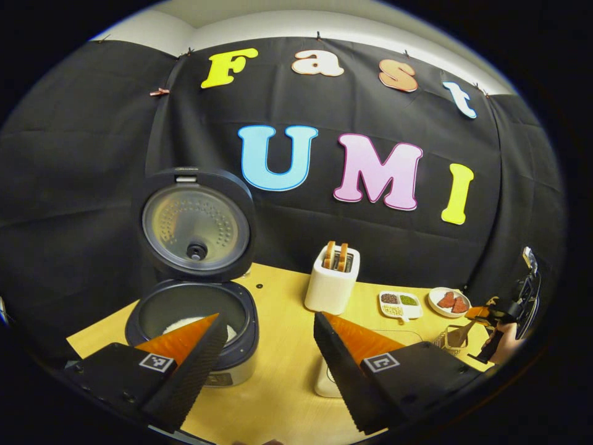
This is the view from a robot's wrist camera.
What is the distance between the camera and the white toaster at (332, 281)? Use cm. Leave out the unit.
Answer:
48.8
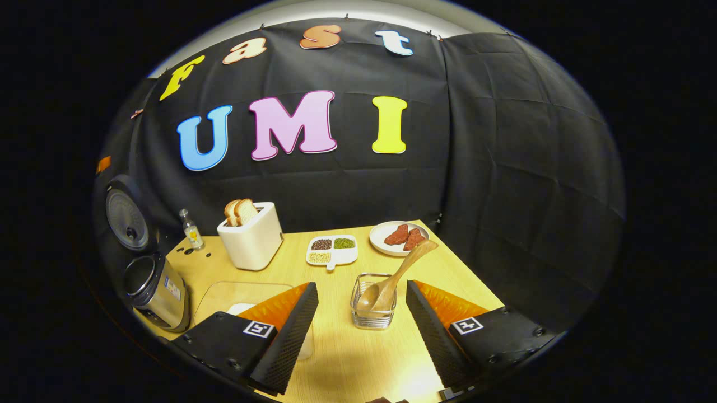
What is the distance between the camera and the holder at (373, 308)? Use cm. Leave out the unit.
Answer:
25.3
